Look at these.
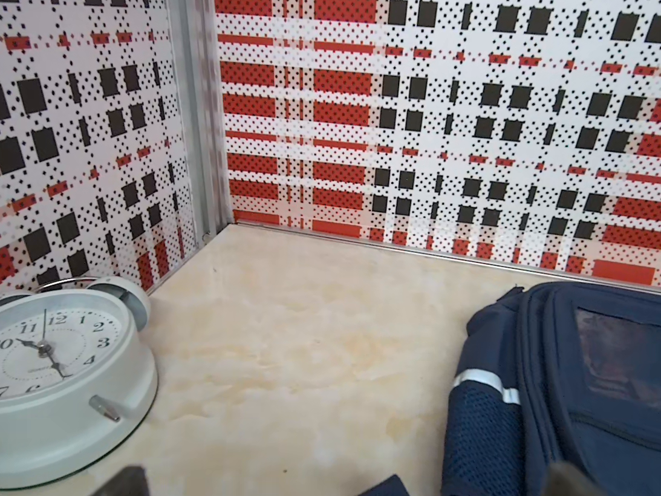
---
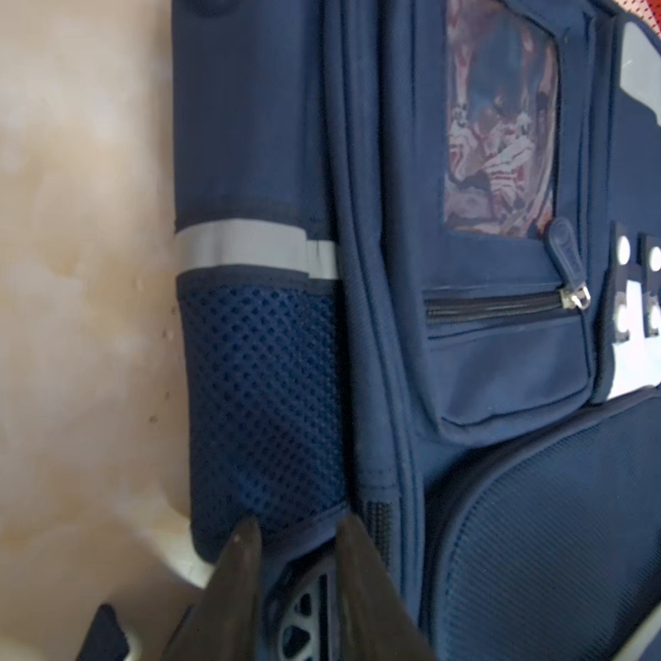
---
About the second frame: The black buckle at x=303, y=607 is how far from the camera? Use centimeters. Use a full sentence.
The distance between the camera and the black buckle at x=303, y=607 comes out to 9cm.
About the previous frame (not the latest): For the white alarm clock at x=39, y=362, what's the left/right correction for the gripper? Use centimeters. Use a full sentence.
I need to move sideways to line up with the white alarm clock at x=39, y=362, and the move is 18cm to the left.
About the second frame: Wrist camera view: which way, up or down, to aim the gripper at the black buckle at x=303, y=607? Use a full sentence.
For the jaws to point directly at the black buckle at x=303, y=607, the camera frame direction is down.
